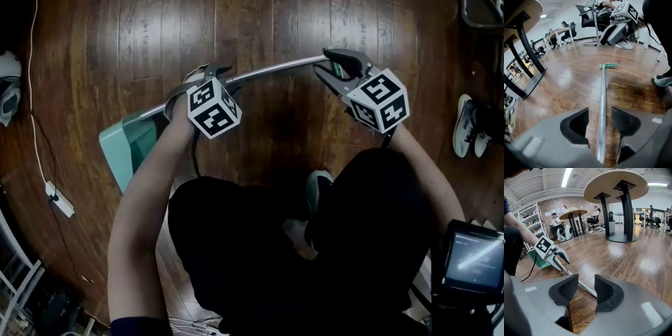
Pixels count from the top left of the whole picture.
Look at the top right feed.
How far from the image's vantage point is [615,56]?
0.39 meters

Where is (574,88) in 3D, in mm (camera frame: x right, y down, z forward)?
(-71, 22, 264)

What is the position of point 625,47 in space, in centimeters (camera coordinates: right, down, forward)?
(52.7, -56.3, 49.6)

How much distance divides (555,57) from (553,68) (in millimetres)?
453

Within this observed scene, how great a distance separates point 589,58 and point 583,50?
1.245 ft

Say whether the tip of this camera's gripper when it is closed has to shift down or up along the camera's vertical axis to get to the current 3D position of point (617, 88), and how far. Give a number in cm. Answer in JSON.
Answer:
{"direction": "up", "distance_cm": 3.0}

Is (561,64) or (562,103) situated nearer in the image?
(562,103)

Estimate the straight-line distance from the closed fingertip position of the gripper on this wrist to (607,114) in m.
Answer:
0.09

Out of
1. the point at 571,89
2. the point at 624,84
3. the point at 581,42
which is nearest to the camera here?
the point at 624,84

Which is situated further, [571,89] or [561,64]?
[561,64]

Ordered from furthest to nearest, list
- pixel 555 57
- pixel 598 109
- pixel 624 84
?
pixel 555 57
pixel 624 84
pixel 598 109

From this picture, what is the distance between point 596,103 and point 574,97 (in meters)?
0.10

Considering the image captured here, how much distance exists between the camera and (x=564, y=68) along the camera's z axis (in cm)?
42.4

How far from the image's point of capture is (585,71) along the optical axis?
0.33 meters

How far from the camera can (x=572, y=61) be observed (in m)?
0.48

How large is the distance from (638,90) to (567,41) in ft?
11.08

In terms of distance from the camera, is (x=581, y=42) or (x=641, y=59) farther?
(x=581, y=42)

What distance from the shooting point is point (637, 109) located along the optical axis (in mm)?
123

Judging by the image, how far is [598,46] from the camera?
704 millimetres

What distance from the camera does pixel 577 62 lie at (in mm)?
439

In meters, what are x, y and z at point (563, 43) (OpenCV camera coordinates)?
(-1.499, -2.283, 2.283)

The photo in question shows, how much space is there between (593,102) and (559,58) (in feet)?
2.75

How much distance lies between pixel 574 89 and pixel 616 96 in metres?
0.20

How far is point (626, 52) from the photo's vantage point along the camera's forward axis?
17.16 inches

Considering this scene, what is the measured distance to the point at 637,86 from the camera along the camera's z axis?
17.7 cm

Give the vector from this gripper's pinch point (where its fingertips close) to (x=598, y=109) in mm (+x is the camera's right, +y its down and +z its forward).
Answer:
(8, 48, 67)

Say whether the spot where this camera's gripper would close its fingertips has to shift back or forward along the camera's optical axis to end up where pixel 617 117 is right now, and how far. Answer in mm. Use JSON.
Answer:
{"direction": "back", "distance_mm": 46}
